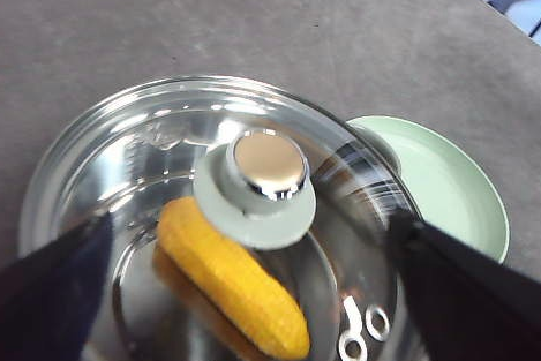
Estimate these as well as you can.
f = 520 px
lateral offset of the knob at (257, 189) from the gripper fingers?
right: 2 mm
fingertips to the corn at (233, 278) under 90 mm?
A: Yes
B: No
B: No
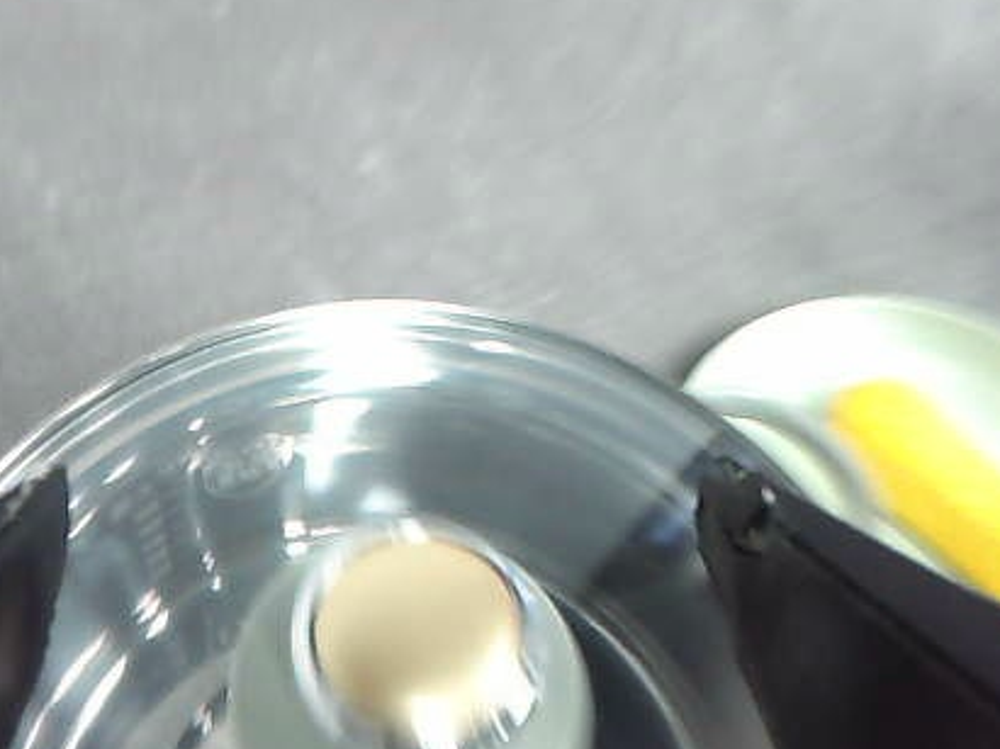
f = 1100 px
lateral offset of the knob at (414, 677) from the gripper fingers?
right: 4 mm
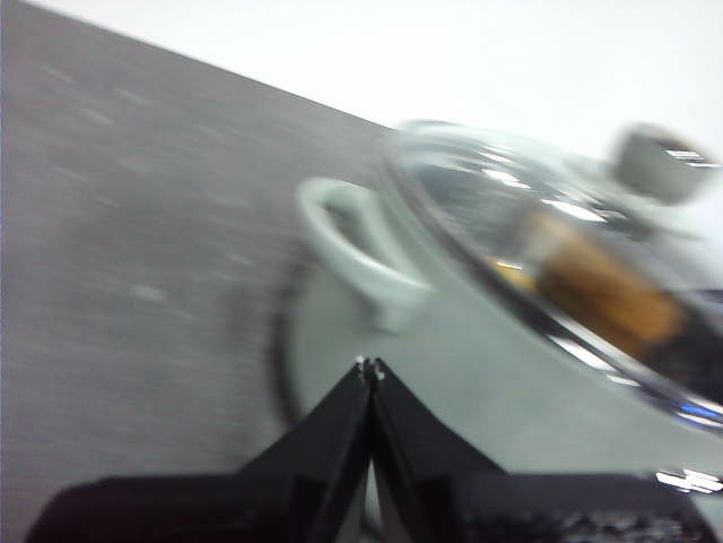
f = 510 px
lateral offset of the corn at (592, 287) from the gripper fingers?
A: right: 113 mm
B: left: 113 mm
A: right: 113 mm
